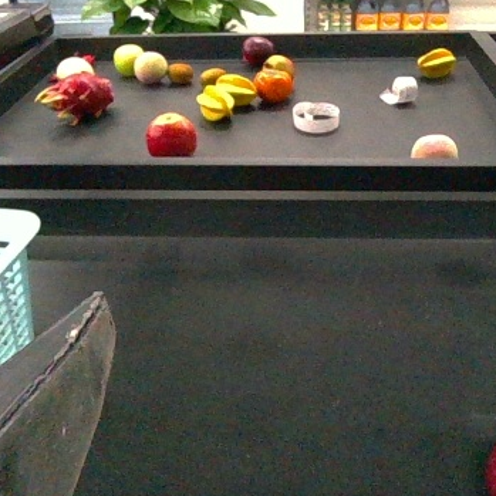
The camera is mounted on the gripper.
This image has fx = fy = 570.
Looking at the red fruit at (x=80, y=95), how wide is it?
Width-wise, the red fruit at (x=80, y=95) comes in at 8.7 cm.
